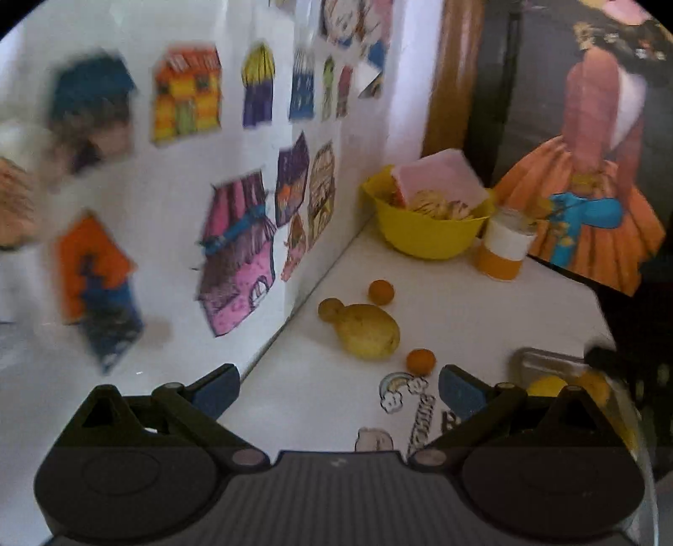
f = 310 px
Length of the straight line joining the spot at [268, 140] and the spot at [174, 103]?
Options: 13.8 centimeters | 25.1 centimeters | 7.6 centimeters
7.6 centimeters

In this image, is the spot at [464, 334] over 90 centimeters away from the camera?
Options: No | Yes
No

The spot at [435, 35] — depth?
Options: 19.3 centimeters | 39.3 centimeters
39.3 centimeters

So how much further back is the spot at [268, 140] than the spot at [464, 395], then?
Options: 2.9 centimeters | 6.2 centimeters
6.2 centimeters

